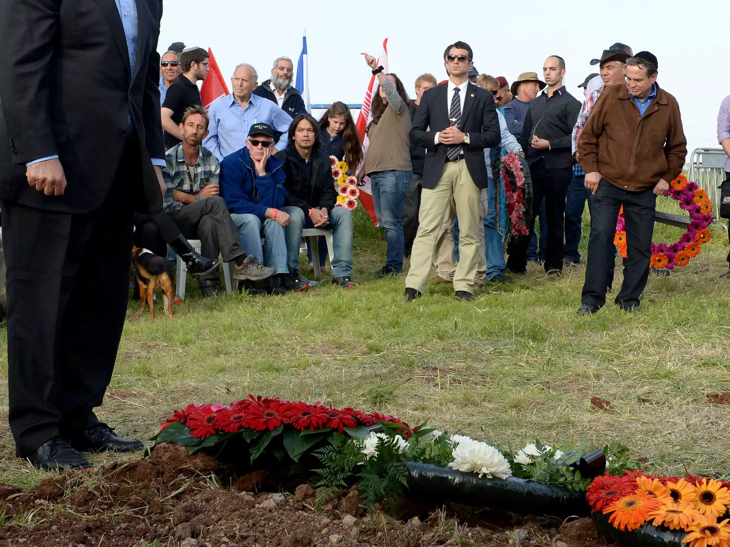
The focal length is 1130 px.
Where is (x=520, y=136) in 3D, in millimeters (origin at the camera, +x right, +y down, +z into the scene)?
(1669, -1468, 12066)

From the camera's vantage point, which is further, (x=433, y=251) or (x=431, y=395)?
(x=433, y=251)

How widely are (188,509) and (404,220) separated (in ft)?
26.7

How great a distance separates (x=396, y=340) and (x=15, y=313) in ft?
12.0

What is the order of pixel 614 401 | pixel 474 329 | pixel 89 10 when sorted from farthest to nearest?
pixel 474 329 > pixel 614 401 > pixel 89 10

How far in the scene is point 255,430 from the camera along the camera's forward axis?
152 inches

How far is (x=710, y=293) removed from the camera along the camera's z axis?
9.75 meters

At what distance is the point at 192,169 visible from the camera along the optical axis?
10321 millimetres

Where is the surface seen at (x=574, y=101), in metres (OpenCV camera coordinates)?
(2.16, -1.77, 11.55)

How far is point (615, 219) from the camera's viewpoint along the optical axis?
8.89 meters

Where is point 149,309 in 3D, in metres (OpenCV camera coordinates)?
(-1.75, 0.29, 9.16)

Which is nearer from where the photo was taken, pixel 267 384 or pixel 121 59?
pixel 121 59

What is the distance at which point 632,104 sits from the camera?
887cm

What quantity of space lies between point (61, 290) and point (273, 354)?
2.93m

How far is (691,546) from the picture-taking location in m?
3.07

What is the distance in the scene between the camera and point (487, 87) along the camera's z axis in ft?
39.6

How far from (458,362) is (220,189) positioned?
4455mm

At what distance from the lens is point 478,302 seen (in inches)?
368

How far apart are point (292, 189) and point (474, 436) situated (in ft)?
22.0

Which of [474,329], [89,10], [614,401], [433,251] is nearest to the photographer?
[89,10]

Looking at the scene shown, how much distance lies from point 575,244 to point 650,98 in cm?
323

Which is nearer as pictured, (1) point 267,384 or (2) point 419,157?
(1) point 267,384

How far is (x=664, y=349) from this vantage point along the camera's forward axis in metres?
6.92
